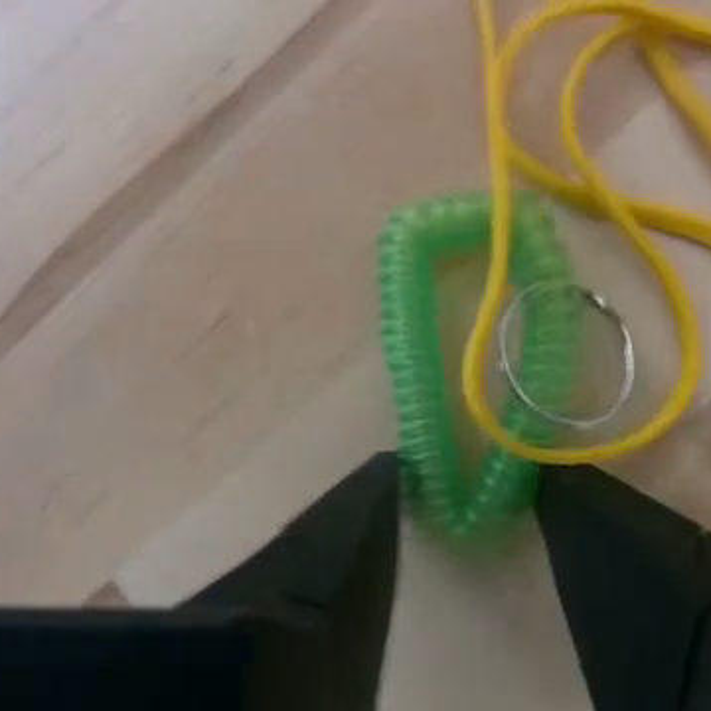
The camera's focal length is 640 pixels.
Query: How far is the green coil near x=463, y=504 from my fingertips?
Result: The gap is 0.8 centimetres.
